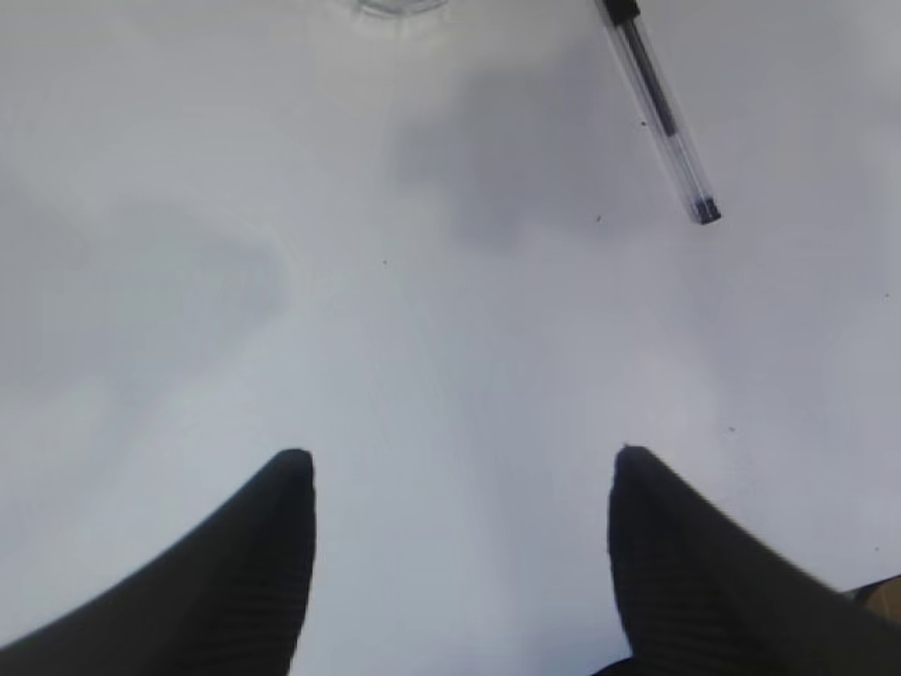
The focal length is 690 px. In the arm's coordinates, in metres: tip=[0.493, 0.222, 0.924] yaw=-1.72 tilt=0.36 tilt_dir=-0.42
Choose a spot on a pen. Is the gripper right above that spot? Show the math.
Pen: at (649, 78)
Where the gripper would land: (419, 390)
Offset right in the picture ≈ 0.087 m
Offset up in the picture ≈ 0.120 m
Picture right, in the arm's axes = (cos(yaw), sin(yaw)) = (cos(-1.72), sin(-1.72)) = (-0.149, -0.989)
Picture up, in the arm's axes = (-sin(yaw), cos(yaw)) = (0.989, -0.149)
Move = offset right × picture right + offset up × picture up = 0.087 × (-0.149, -0.989) + 0.120 × (0.989, -0.149) = (0.106, -0.104) m
New position = tip + move = (0.493, 0.222) + (0.106, -0.104) = (0.599, 0.118) m
Distance to move = √(0.106² + (-0.104)²) = 0.148 m
Lined up (within 0.02 m)? 0.148 ≥ 0.02, so no
